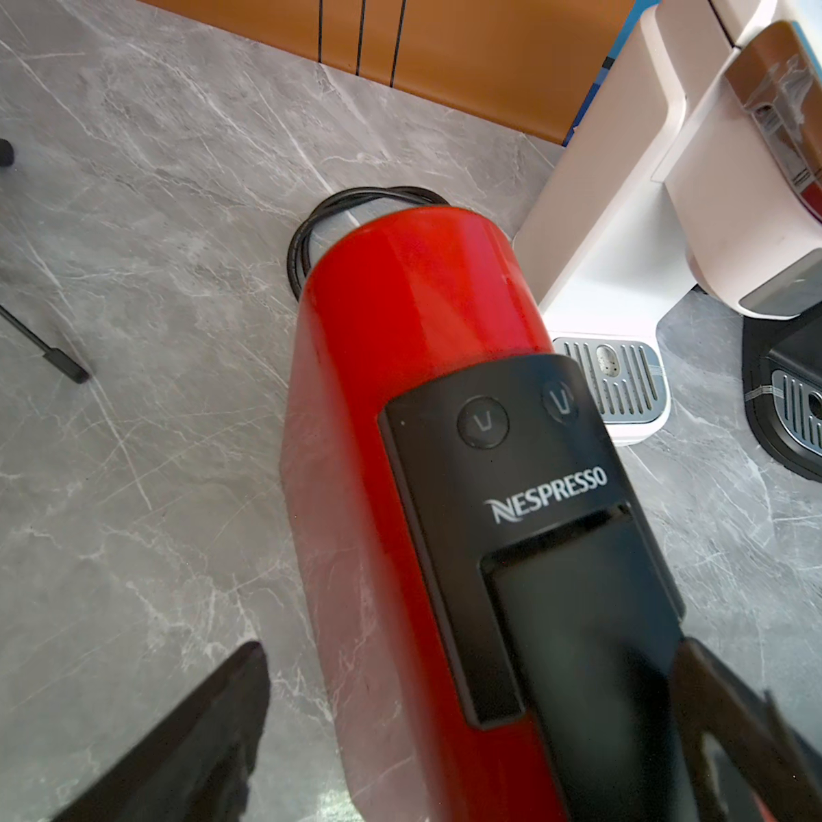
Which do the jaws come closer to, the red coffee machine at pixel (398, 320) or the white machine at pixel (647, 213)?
the red coffee machine
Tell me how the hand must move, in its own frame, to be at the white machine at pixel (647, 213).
10.7 cm to the right; 5.9 cm up; 23.7 cm forward
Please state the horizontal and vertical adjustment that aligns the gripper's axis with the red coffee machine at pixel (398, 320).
2.1 cm to the left; 4.9 cm up
